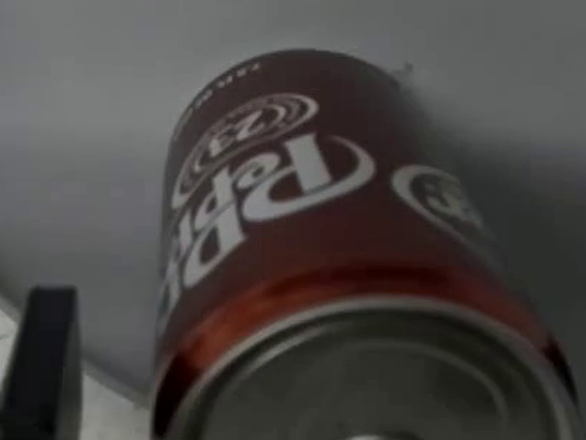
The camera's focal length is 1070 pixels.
Q: Estimate how far from the lens the spot at column 46, row 411 is. In inches, please.
A: Roughly 4.9 in
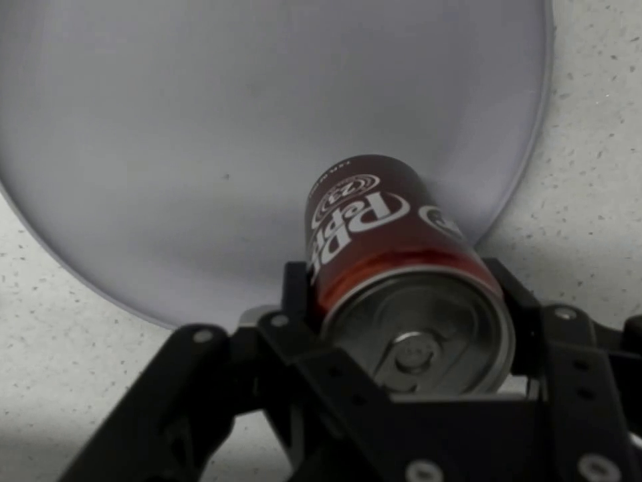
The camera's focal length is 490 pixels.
Q: Estimate how far from the lens the can at column 378, row 220 is. In inches, please.
A: Roughly 6.0 in
